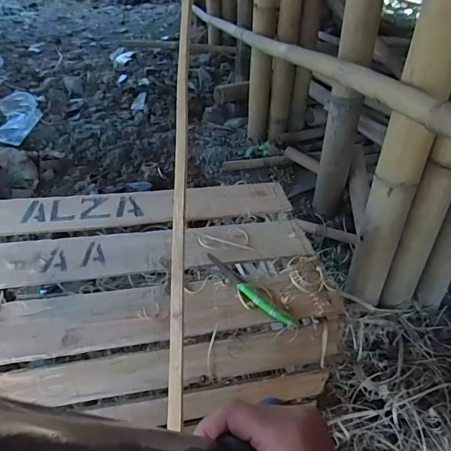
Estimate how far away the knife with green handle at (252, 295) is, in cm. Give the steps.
Opposite edges: (207, 255), (297, 327)
Real size: about 17.0 cm
Size in the image = sqrt((297 - 207)^2 + (327 - 255)^2) = 115 px
Focal length: about 410 px
Depth = focal length * real size / size in the image = 410 * 17.0 / 115 = 60.6 cm
